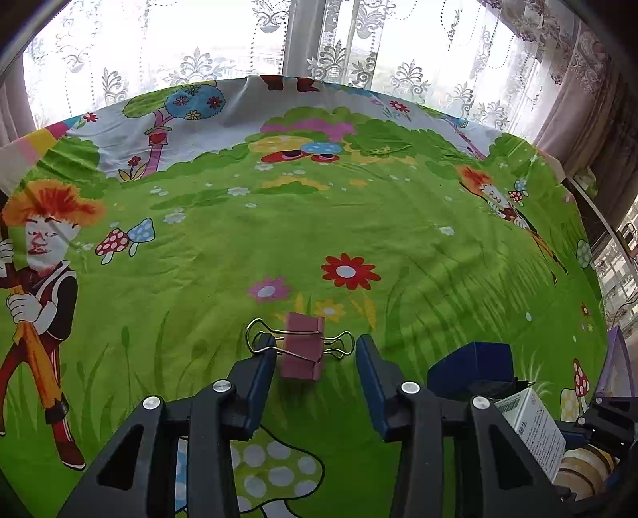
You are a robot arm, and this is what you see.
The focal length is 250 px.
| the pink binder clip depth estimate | 0.12 m |
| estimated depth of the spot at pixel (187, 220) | 0.18 m |
